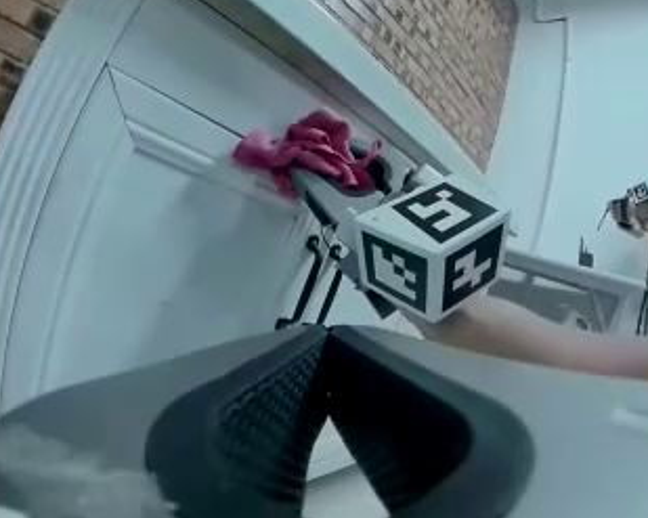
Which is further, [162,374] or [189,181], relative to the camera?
[189,181]

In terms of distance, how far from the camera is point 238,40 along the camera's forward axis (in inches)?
9.25

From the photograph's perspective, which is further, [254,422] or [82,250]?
[82,250]

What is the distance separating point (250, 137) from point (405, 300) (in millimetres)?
191

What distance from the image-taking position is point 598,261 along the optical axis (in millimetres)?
1305

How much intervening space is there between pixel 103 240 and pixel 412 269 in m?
0.24

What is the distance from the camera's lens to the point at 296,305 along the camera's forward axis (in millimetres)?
379

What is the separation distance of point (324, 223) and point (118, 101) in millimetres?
196

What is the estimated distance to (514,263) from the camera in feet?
3.63

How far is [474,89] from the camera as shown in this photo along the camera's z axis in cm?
140.0

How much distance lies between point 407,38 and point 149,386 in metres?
1.29

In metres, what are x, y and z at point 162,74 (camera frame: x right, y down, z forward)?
(-0.135, -0.144, 0.210)

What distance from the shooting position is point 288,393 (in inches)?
3.71

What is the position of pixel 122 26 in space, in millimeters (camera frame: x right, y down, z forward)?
(-160, -169, 174)

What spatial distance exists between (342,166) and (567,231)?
166.6 centimetres

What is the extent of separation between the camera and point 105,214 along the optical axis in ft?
0.75

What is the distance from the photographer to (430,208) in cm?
20.2

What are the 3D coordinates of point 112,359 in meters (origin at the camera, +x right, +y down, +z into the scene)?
(-0.197, 0.106, 0.278)

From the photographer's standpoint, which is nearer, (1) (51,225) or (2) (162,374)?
(2) (162,374)

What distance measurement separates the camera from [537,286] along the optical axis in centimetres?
139.0

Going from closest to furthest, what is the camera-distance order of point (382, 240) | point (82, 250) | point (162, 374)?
1. point (162, 374)
2. point (382, 240)
3. point (82, 250)

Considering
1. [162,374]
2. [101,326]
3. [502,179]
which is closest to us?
[162,374]

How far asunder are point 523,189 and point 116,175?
1875 millimetres
